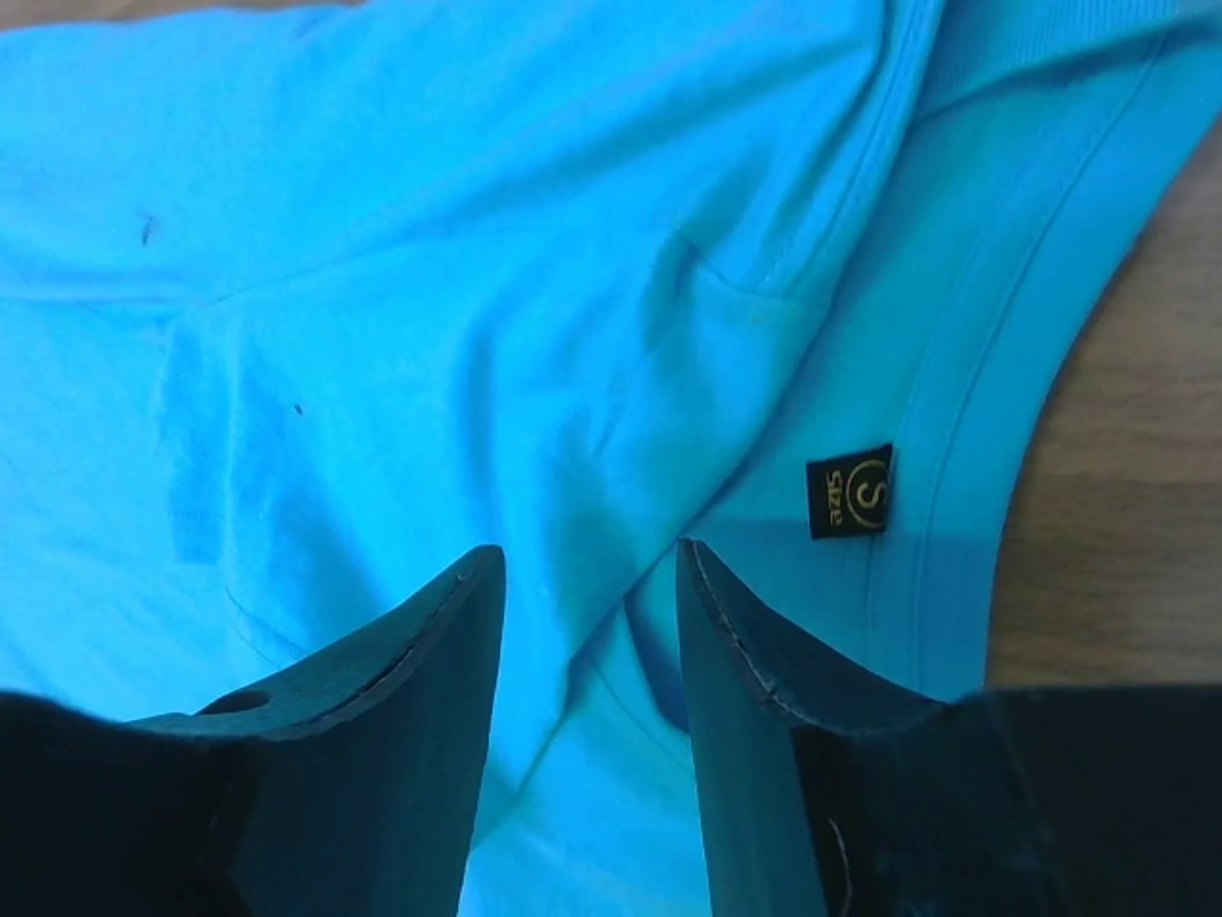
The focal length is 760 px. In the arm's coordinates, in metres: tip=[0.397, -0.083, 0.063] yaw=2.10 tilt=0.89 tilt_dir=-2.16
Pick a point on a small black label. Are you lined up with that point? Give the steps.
Small black label: at (846, 488)
Spot straight below the gripper: (647, 538)
Offset right in the image ≈ 0.044 m
Offset up in the image ≈ 0.014 m
Image right, in the arm's axes = (cos(yaw), sin(yaw)) = (cos(2.10), sin(2.10)) = (-0.505, 0.863)
Image up, in the arm's axes = (-sin(yaw), cos(yaw)) = (-0.863, -0.505)
Move = offset right × image right + offset up × image up = 0.044 × (-0.505, 0.863) + 0.014 × (-0.863, -0.505) = (-0.034, 0.031) m
New position = tip + move = (0.397, -0.083) + (-0.034, 0.031) = (0.363, -0.052) m
Length of the move = √((-0.034)² + 0.031²) = 0.046 m
Lined up (within 0.02 m)? 0.046 ≥ 0.02, so no
